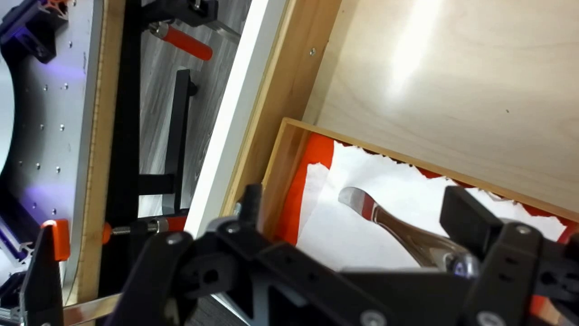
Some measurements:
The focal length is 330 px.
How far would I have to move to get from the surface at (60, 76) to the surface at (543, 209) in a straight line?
~0.427 meters.
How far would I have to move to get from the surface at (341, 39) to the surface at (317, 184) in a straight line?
~0.164 meters.
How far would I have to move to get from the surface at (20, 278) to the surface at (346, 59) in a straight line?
~0.400 meters.
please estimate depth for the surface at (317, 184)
~0.360 meters.
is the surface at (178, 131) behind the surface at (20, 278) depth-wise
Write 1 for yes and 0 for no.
1
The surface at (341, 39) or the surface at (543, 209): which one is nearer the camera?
The surface at (543, 209).
